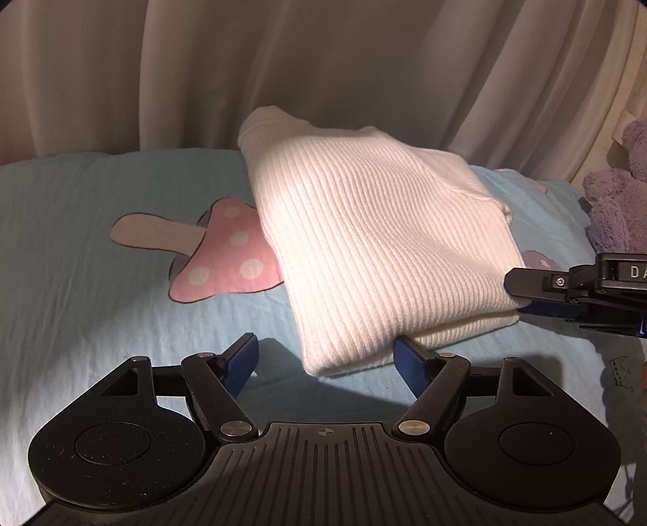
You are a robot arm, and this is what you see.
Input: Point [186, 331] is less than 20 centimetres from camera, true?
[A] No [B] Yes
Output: B
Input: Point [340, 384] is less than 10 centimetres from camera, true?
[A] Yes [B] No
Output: B
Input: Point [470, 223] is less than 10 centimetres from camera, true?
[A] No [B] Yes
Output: A
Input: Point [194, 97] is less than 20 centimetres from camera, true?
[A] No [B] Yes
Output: A
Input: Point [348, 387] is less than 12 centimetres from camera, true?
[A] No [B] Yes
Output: A
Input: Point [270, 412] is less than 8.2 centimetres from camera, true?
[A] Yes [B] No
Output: B
